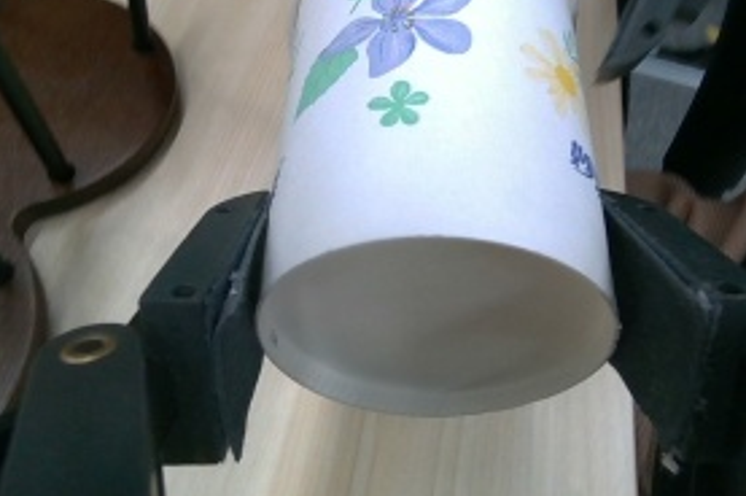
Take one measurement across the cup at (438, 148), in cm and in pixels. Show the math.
Real size ≈ 4.4 cm
Endpoints: (278, 170), (587, 129)
Size in pixels = sqrt((587 - 278)^2 + (170 - 129)^2) = 312 px
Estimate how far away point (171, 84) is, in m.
0.22
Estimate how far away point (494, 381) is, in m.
0.09
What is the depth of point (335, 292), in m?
0.07
